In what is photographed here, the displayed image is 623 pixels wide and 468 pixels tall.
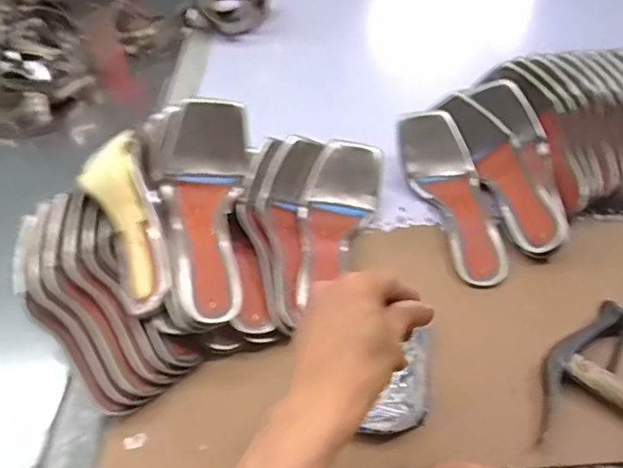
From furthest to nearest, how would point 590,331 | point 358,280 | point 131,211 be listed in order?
point 131,211 → point 590,331 → point 358,280

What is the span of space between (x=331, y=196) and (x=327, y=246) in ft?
0.223

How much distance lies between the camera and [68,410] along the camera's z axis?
1.570ft

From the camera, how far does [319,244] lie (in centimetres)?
57.5

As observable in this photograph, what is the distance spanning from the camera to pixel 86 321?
0.494 metres

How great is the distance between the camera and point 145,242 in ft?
1.677

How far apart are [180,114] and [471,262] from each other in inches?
12.91

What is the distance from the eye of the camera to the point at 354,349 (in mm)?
307

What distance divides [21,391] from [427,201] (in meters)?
0.807

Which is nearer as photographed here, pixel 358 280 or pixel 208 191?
pixel 358 280

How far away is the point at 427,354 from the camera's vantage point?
0.462 meters

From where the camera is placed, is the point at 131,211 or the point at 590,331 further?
the point at 131,211

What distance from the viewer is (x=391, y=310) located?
347 millimetres

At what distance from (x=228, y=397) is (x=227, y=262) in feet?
0.394

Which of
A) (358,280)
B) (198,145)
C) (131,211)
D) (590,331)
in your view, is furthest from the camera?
(198,145)

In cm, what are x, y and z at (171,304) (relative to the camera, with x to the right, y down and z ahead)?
(-12.0, 6.2, 48.0)

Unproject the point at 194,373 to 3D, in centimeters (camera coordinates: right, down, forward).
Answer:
(-10.4, 12.6, 49.0)

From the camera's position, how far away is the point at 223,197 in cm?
56.7

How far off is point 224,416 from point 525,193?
1.255 ft

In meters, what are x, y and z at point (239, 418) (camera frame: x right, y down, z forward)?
(-0.060, 0.155, 0.451)

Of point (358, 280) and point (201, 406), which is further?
point (201, 406)

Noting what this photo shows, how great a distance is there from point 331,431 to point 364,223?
364 mm

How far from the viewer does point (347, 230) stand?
59.7 centimetres
